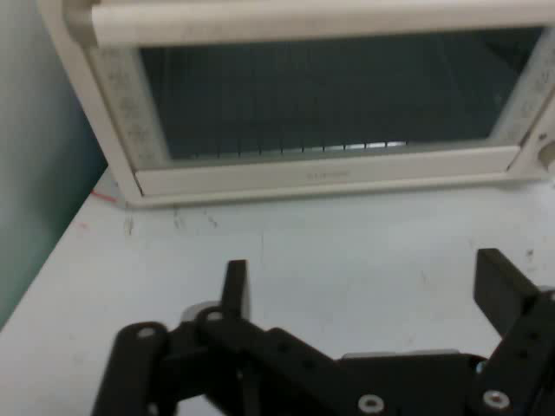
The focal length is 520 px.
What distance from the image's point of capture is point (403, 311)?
0.479 m

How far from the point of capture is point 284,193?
550 millimetres

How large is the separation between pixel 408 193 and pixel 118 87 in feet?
1.037

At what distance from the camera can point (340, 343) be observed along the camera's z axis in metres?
0.463

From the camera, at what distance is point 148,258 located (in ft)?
1.734

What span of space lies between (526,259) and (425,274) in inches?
3.97

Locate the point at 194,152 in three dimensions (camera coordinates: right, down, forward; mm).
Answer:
(-81, -53, 507)

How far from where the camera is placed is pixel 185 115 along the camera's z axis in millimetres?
474

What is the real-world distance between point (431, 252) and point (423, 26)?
246 millimetres

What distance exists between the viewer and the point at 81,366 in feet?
1.513

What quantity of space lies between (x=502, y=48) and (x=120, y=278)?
1.316 feet

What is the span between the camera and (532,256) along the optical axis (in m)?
0.514

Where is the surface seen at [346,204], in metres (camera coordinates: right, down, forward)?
(0.074, -0.004, 0.563)

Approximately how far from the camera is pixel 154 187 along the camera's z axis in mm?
534

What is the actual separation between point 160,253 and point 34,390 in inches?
6.40

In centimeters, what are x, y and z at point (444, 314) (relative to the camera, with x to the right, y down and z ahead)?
(15.0, 9.7, 47.7)

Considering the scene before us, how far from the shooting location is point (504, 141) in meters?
0.520

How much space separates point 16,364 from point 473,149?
0.473m
